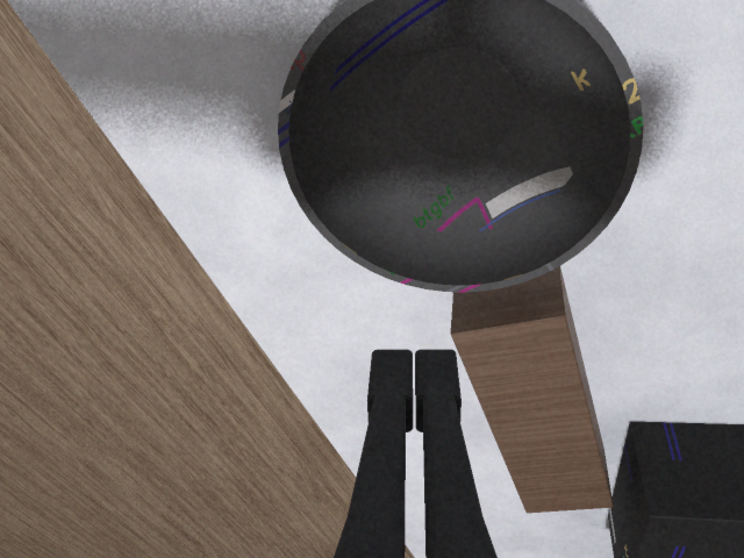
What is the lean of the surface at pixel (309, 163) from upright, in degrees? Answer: roughly 18 deg
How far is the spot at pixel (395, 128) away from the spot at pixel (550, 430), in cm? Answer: roughly 17 cm
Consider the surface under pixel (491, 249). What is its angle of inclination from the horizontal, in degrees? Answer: roughly 63 deg
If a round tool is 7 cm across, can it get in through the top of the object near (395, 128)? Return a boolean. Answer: true
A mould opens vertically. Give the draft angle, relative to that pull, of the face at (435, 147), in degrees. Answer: roughly 89 deg
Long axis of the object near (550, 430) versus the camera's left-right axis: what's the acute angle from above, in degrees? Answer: roughly 68 deg
